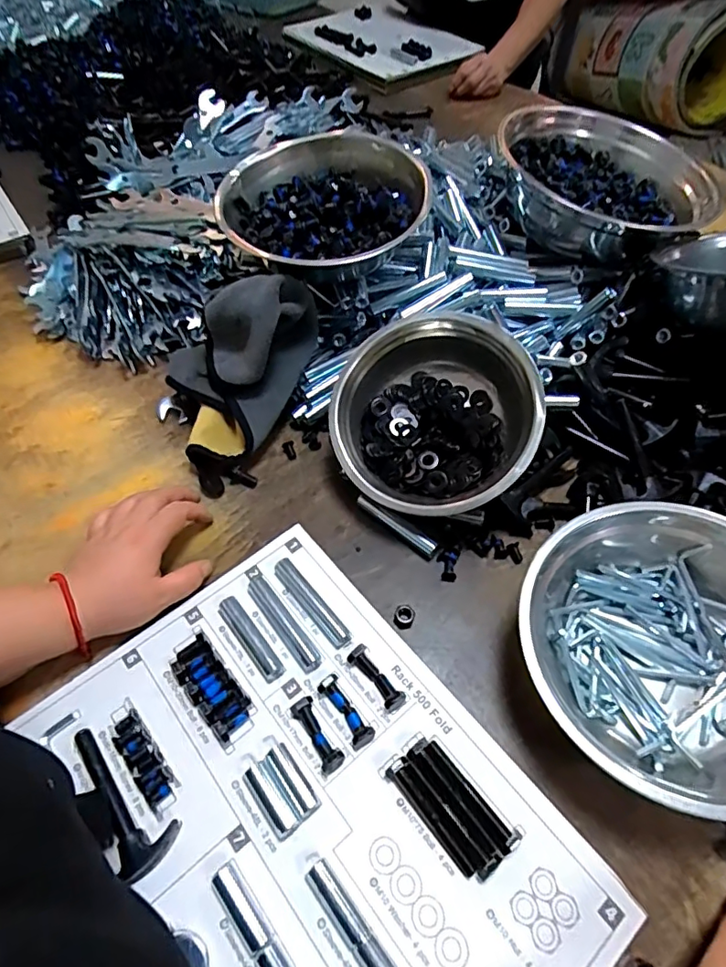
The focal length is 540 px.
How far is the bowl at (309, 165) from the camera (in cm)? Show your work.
Edge pixels: (214, 201), (431, 201)
True size ≈ 23.0 cm
Size in pixels = 431 - 214 = 217 px
Depth = focal length × true size / size in pixels = 540 × 23.0 / 217 = 57.2 cm
